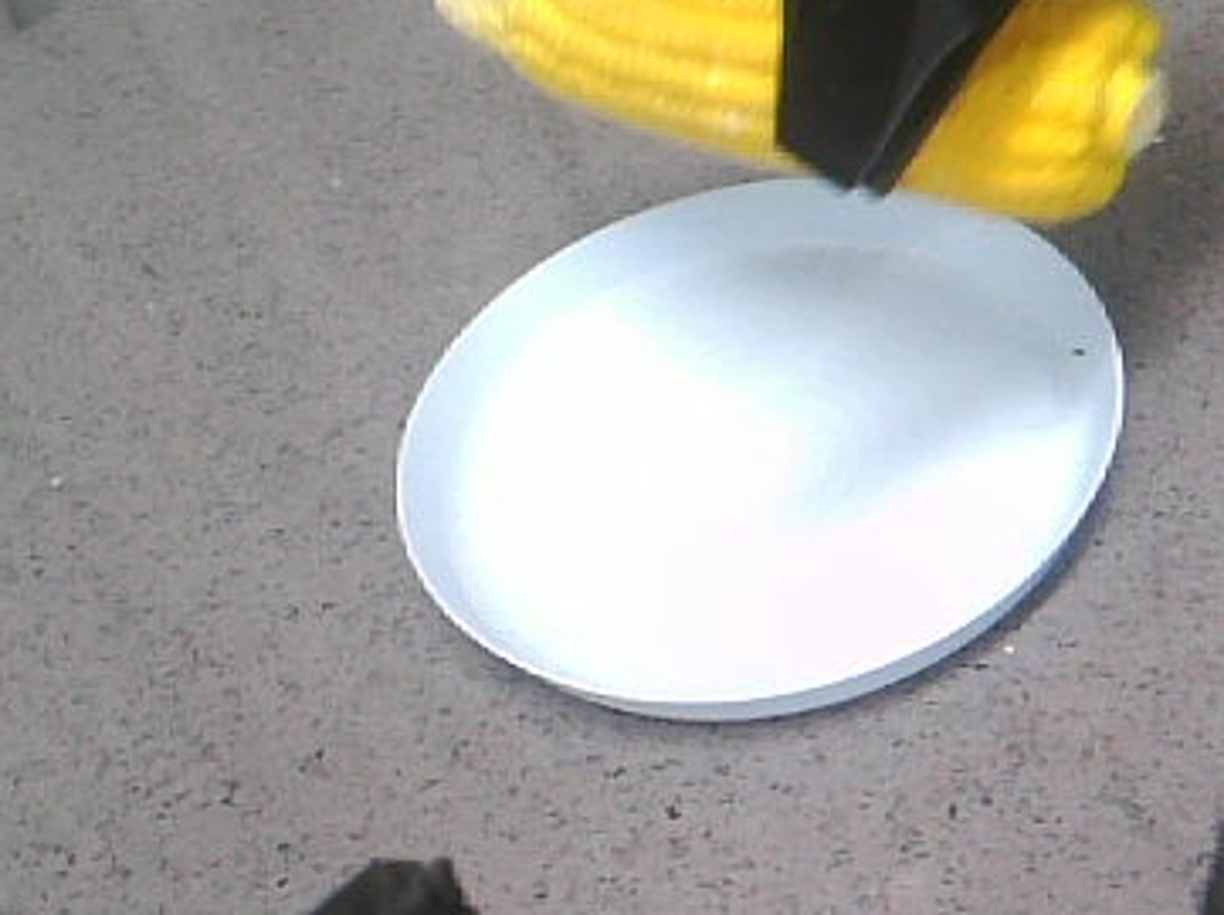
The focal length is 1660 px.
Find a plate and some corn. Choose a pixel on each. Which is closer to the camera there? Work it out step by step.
Plate: pixel (781, 428), depth: about 43.1 cm
Corn: pixel (645, 22), depth: about 36.8 cm
Comparison: 36.8 < 43.1
Answer: corn
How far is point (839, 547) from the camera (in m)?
0.400
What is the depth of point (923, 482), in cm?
40.9
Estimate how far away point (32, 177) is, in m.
0.574
